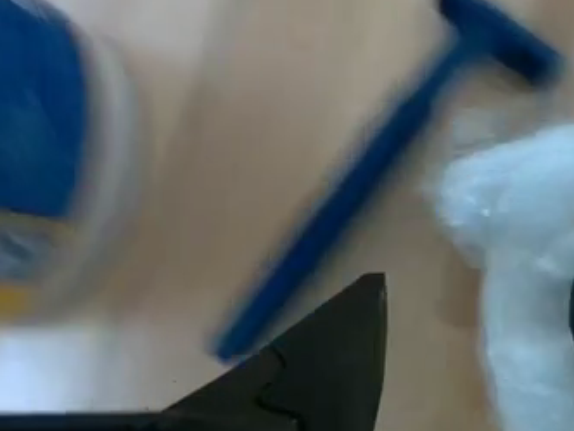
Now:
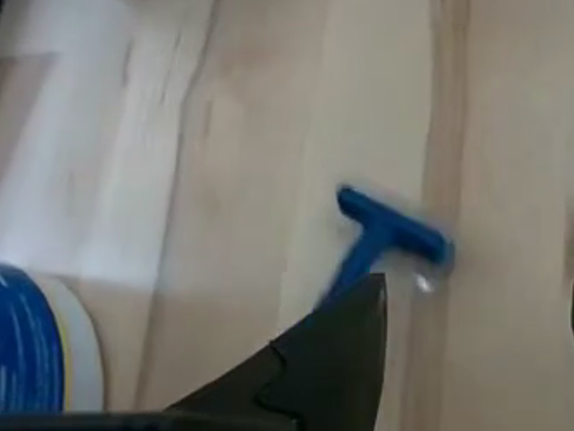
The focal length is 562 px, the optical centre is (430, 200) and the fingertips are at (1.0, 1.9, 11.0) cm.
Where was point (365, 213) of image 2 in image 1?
[463, 17]
